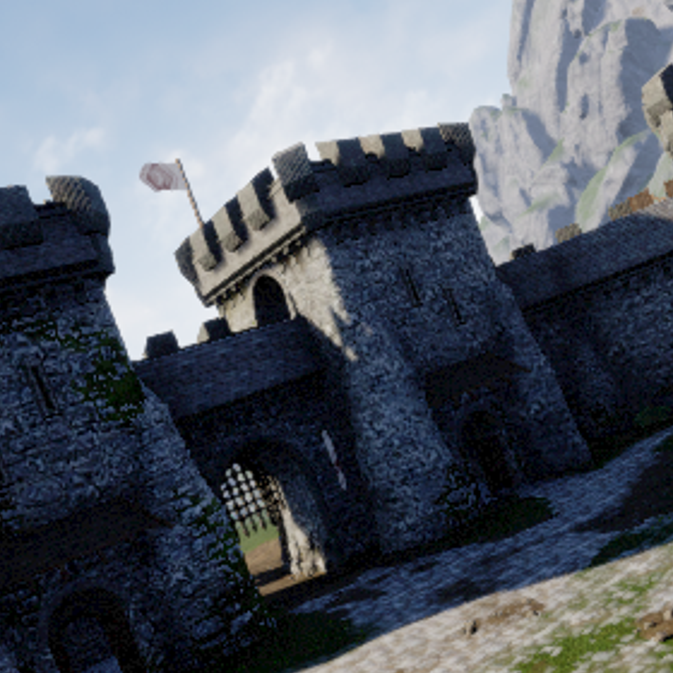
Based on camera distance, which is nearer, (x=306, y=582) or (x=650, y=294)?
(x=306, y=582)

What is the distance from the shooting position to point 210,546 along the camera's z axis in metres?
25.8

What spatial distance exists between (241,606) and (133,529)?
4.82m

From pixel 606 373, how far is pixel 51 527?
30.6 metres

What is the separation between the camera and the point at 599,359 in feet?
141

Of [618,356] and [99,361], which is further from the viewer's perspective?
[618,356]

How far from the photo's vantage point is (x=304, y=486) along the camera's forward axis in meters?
34.4

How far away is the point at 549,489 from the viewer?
33.5 m

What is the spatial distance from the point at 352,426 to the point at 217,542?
10498 millimetres

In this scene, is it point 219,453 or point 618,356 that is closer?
point 219,453

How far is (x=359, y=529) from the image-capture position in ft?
113

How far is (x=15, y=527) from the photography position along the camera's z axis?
906 inches

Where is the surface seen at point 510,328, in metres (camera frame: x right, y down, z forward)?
(8.29, -0.09, 38.39)

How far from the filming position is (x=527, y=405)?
37291mm

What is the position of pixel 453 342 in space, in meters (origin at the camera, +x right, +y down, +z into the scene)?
(5.28, 0.55, 36.49)

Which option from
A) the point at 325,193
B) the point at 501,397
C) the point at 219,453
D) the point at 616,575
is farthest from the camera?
the point at 501,397

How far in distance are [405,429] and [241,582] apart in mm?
9981

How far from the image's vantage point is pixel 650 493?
26779 mm

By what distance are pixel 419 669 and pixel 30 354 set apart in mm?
16088

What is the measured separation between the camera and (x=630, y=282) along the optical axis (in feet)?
141

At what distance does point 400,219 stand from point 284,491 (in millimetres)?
13520

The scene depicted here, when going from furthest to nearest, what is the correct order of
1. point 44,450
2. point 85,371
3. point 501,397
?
point 501,397
point 85,371
point 44,450

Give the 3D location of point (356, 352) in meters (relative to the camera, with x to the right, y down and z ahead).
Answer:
(0.78, 0.89, 33.32)
